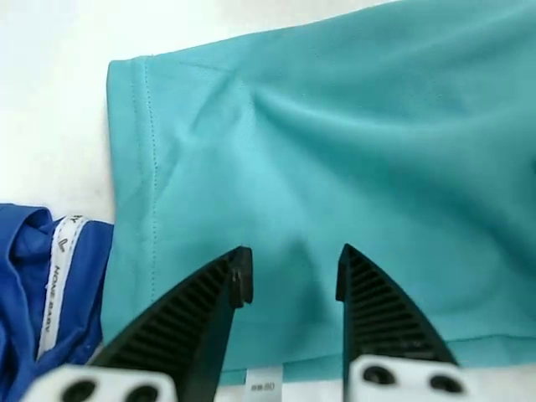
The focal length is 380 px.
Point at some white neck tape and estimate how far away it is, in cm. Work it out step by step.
Pixel: (59, 268)
Edge pixels: (37, 352), (74, 216)
Size in pixels = √((74 - 37)² + (352 - 216)²) = 141 px
Real size ≈ 5.8 cm
Distance = focal length · real size / size in pixels = 380 · 5.8 / 141 = 15.6 cm
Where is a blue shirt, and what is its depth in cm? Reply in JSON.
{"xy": [20, 335], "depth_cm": 15.1}
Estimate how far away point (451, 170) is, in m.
0.15
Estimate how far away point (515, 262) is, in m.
0.14
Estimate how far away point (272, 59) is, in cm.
18.3
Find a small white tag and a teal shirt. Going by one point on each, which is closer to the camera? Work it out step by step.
Small white tag: at (264, 386), depth ≈ 14.5 cm
Teal shirt: at (336, 151), depth ≈ 16.5 cm
Depths: 14.5 < 16.5
Closer: small white tag
